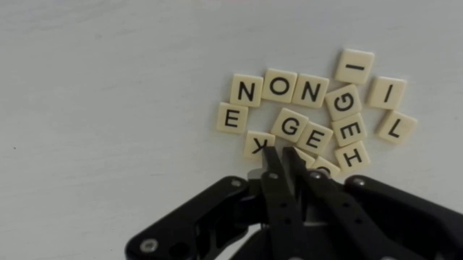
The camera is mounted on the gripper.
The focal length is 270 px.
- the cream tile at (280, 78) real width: 19 millimetres
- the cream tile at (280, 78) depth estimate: 160 millimetres
